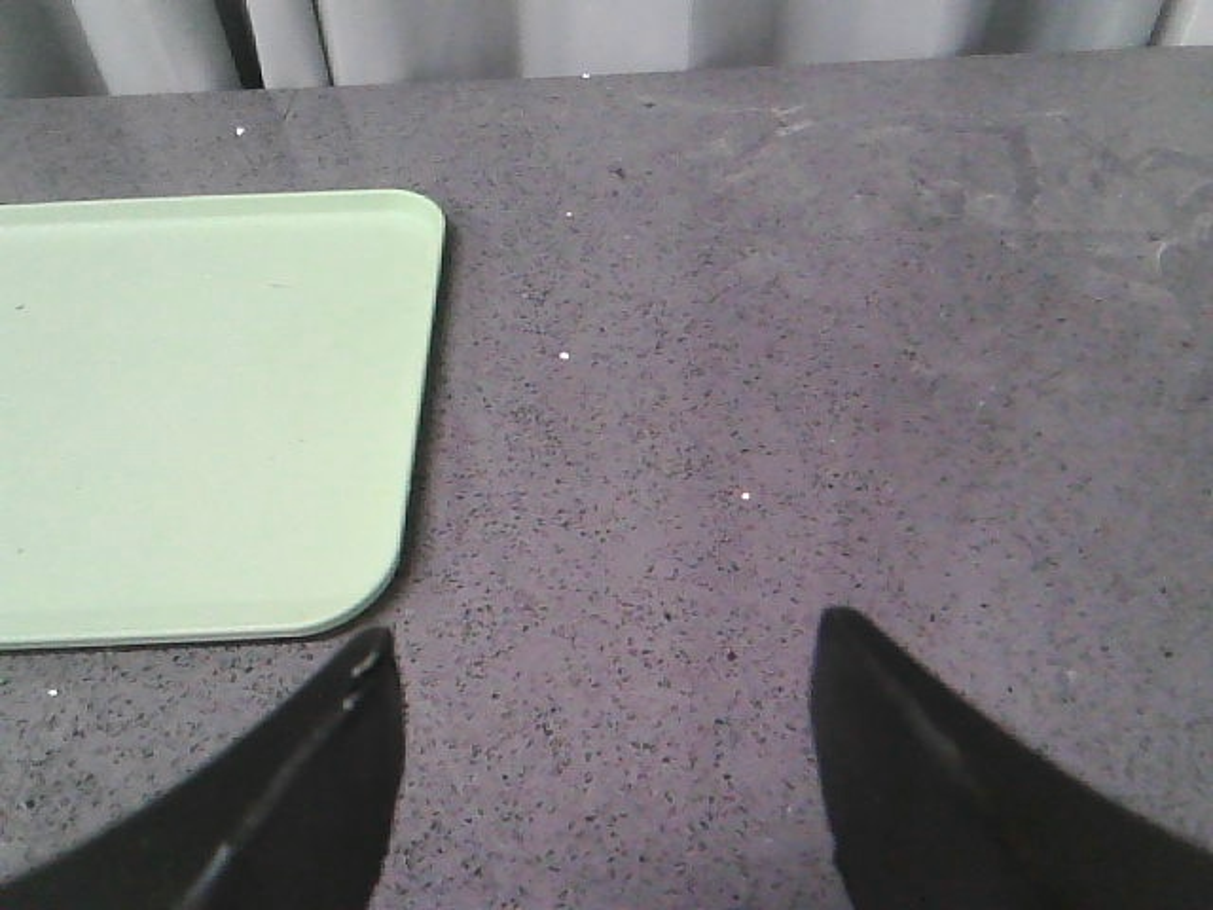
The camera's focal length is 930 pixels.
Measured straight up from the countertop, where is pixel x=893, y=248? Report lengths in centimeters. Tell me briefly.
Measured up from the countertop, pixel x=893, y=248 is at 0.0 centimeters.
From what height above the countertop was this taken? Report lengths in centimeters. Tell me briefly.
The camera is 29.7 centimeters above the countertop.
